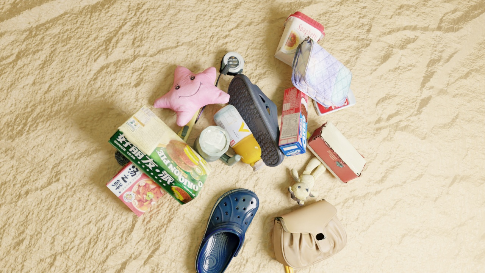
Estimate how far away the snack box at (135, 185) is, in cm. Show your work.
Endpoints: (118, 172), (152, 205)
True size ≈ 11.9 cm
Size in the image = √((152 − 118)² + (205 − 172)²) = 47 px
Focal length ≈ 350 px
Depth = focal length × true size ÷ size in the image = 350 × 11.9 ÷ 47 = 88.6 cm
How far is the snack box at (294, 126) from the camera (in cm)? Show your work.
Endpoints: (294, 87), (289, 156)
True size ≈ 18.9 cm
Size in the image = √((294 − 289)² + (156 − 87)²) = 69 px
Depth = focal length × true size ÷ size in the image = 350 × 18.9 ÷ 69 = 95.9 cm
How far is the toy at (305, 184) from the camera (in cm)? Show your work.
Endpoints: (316, 157), (297, 203)
True size ≈ 13.8 cm
Size in the image = √((316 − 297)² + (203 − 157)²) = 50 px
Depth = focal length × true size ÷ size in the image = 350 × 13.8 ÷ 50 = 96.6 cm
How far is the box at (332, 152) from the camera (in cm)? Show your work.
Endpoints: (315, 130), (358, 176)
True size ≈ 18.1 cm
Size in the image = √((358 − 315)² + (176 − 130)²) = 63 px
Depth = focal length × true size ÷ size in the image = 350 × 18.1 ÷ 63 = 100.6 cm
